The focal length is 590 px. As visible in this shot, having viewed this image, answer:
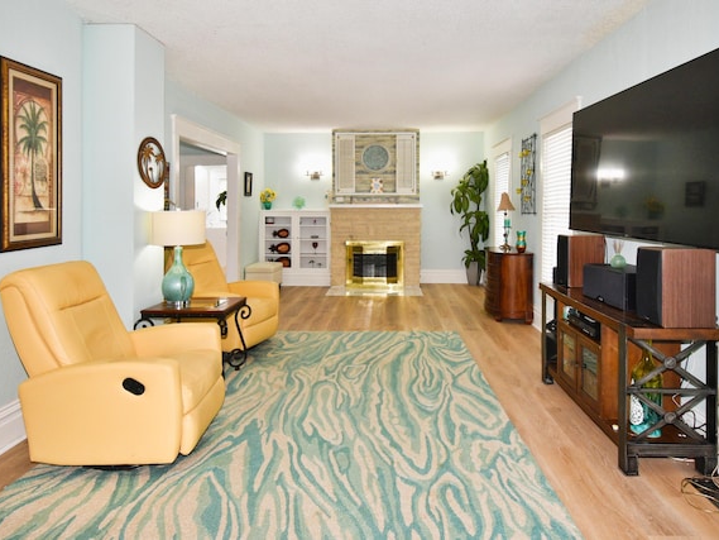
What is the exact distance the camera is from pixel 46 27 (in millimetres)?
3518

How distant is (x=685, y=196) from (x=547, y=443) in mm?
1407

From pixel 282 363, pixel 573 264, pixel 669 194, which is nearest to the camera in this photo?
pixel 669 194

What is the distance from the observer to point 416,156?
30.7 ft

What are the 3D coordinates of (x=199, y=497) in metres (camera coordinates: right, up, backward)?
(-0.67, -0.96, -2.51)

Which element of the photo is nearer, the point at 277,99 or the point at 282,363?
the point at 282,363

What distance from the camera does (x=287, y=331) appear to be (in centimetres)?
603

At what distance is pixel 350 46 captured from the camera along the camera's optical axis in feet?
14.9

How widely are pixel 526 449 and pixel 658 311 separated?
963mm

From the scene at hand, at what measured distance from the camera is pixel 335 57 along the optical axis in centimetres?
489

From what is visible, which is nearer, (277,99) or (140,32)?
(140,32)

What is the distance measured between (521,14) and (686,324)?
89.8 inches

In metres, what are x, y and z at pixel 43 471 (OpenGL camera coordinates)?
(-1.48, -0.94, -2.82)

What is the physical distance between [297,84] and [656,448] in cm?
465

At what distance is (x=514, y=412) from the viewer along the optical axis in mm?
3579

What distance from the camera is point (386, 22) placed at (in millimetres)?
3966

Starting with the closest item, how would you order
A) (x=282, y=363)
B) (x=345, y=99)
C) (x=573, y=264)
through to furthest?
1. (x=573, y=264)
2. (x=282, y=363)
3. (x=345, y=99)

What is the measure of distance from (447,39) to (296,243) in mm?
5569

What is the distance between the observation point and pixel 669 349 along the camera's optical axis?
3.04 meters

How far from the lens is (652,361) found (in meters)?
2.91

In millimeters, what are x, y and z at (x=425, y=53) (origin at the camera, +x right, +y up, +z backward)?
(525, 1724, -4734)

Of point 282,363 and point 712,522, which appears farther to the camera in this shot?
point 282,363

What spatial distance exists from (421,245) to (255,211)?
270cm
